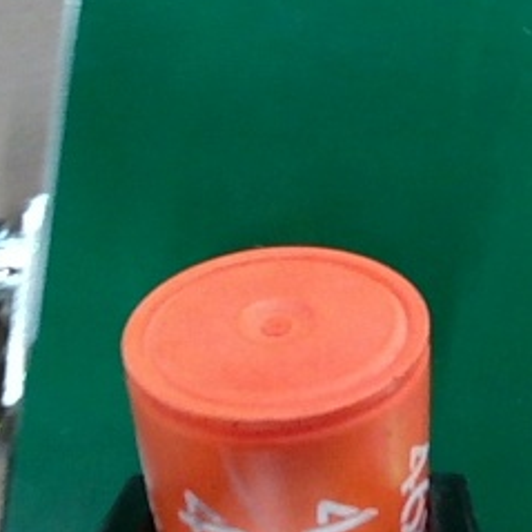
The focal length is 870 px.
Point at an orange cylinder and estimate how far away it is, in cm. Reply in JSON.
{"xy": [277, 486], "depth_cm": 11.4}
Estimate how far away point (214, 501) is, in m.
0.12
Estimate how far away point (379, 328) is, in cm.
12.7
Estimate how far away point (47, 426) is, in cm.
19.2
